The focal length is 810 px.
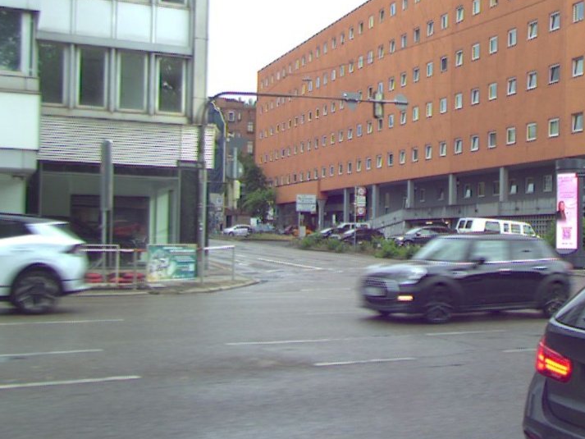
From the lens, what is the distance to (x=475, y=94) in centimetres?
7048

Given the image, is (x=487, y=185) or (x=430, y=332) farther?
(x=487, y=185)

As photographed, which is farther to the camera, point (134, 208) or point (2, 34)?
point (134, 208)

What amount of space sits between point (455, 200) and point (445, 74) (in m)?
12.0

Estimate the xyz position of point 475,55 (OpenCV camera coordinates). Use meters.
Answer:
(16.24, -13.92, 70.61)

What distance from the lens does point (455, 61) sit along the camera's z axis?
73.8 meters

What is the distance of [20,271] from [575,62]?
5286cm

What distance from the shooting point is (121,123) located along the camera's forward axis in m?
26.0

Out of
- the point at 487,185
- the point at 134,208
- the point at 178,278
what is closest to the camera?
the point at 178,278

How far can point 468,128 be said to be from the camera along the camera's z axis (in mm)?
71628

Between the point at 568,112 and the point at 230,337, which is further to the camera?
the point at 568,112

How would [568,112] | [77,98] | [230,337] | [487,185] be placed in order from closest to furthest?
[230,337] < [77,98] < [568,112] < [487,185]

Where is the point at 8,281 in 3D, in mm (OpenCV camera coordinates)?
(-4580, 980, 13444)

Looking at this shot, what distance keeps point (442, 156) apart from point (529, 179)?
10.2 metres

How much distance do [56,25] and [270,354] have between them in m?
20.0

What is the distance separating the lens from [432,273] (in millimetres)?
13585

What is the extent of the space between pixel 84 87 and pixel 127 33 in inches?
244

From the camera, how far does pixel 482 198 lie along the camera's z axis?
68282mm

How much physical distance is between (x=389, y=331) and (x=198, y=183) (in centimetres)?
1681

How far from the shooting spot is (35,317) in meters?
12.1

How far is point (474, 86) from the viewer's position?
70588 mm

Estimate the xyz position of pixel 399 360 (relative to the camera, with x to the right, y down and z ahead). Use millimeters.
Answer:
(1132, 1433, 8475)

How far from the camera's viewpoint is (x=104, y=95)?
2647 cm
